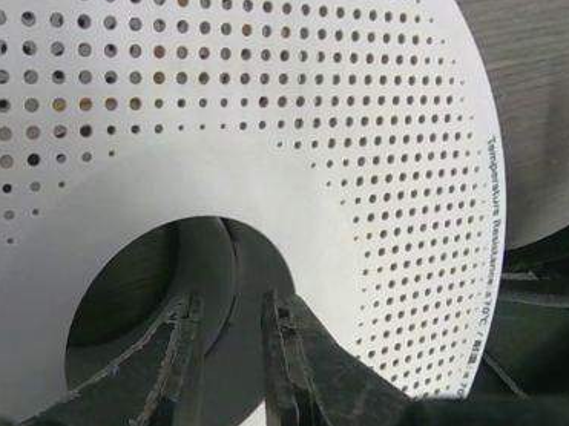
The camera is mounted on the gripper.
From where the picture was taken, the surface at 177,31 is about 4.7 inches away.
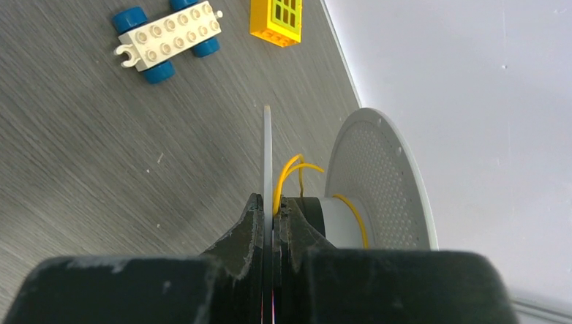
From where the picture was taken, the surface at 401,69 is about 21.9 inches away.
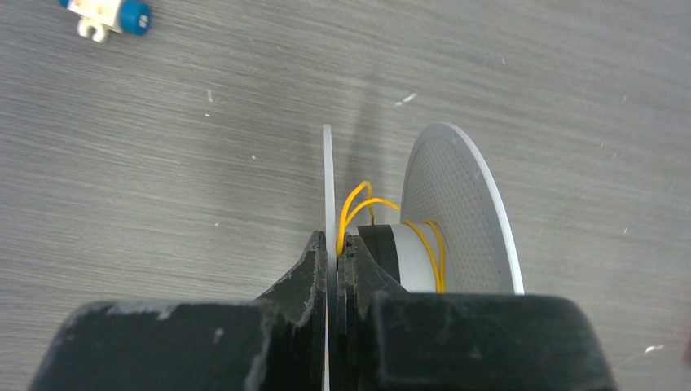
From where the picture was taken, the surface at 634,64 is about 15.3 inches away.
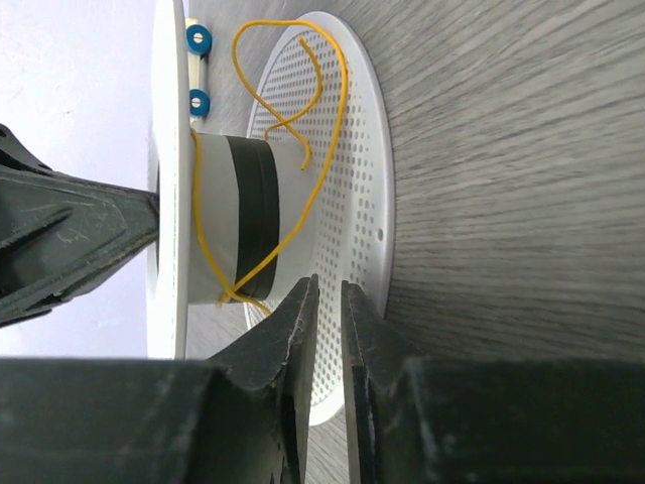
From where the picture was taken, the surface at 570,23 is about 3.3 inches away.
